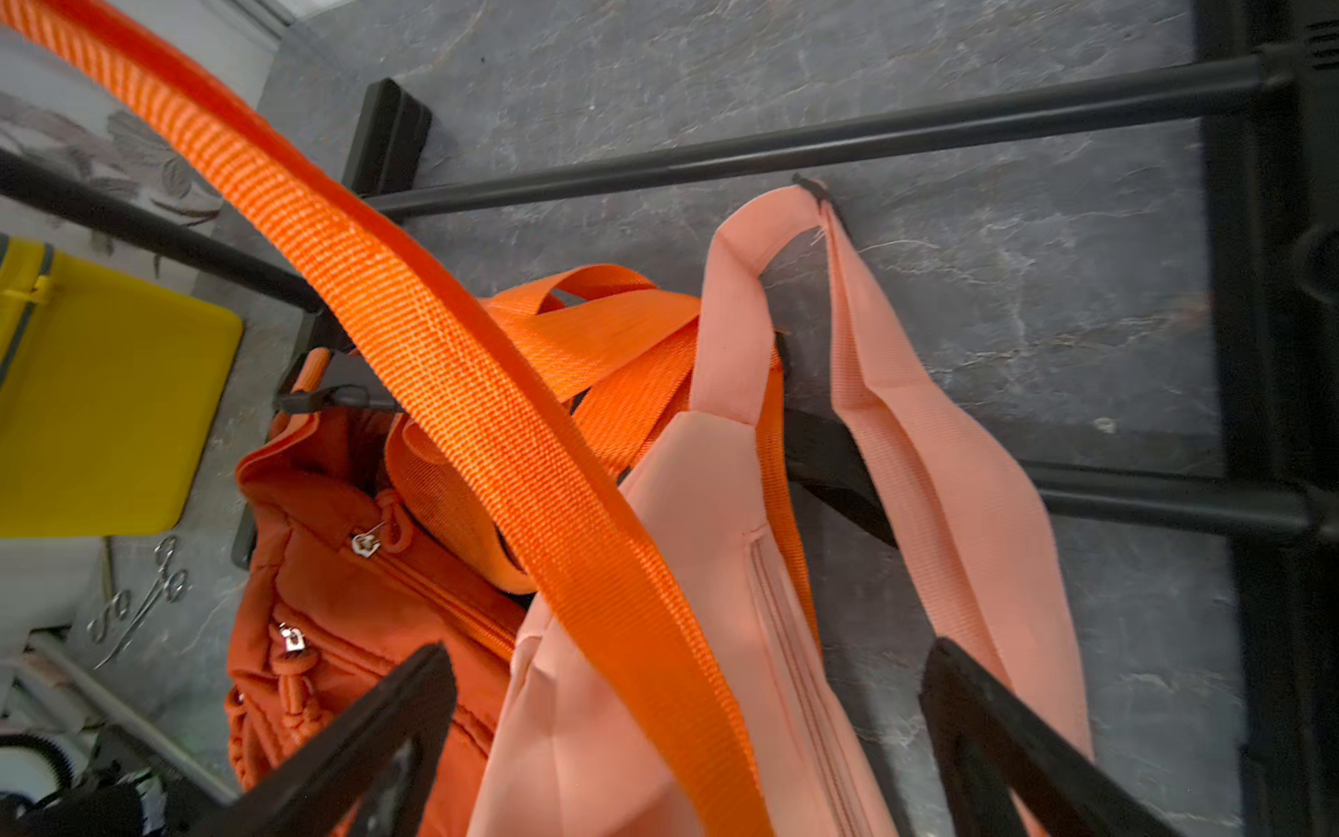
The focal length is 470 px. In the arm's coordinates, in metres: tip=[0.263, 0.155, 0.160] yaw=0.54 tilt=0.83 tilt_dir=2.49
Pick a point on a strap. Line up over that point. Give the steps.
Strap: at (992, 591)
Where the gripper would land: (770, 624)
Gap right in the image ≈ 0.072 m
Gap up in the image ≈ 0.012 m
Image right, in the arm's axes = (cos(yaw), sin(yaw)) = (cos(0.54), sin(0.54)) = (0.858, 0.514)
Image up, in the arm's axes = (-sin(yaw), cos(yaw)) = (-0.514, 0.858)
Move = gap right * image right + gap up * image up = 0.072 * (0.858, 0.514) + 0.012 * (-0.514, 0.858) = (0.056, 0.047) m
New position = tip + move = (0.263, 0.155) + (0.056, 0.047) = (0.319, 0.202) m
Length of the move = sqrt(0.056^2 + 0.047^2) = 0.073 m
Lined up before the move (within 0.02 m)? 0.073 >= 0.02, so no
